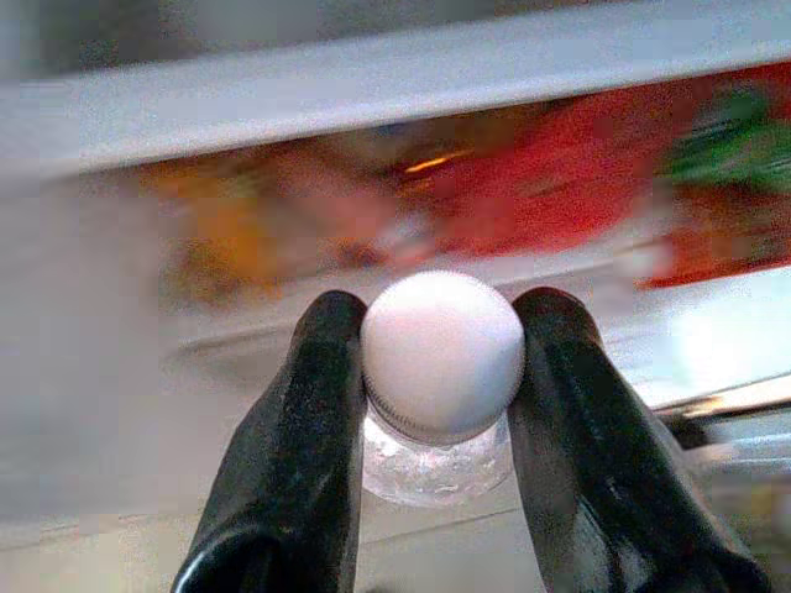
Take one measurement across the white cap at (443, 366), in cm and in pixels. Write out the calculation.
Actual size ≈ 2.9 cm
Edges: (438, 271), (448, 443)
Size in the image = √((448 - 438)² + (443 - 271)²) = 172 px
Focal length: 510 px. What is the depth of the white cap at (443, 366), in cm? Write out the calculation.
Distance = focal length × actual size / size in the image = 510 × 2.9 / 172 = 8.6 cm
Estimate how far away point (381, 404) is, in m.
0.082
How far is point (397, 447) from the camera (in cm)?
9.8
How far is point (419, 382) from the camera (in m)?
0.081
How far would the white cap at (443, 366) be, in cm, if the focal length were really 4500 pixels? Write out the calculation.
Distance = focal length × actual size / size in the image = 4500 × 2.9 / 172 = 75.9 cm
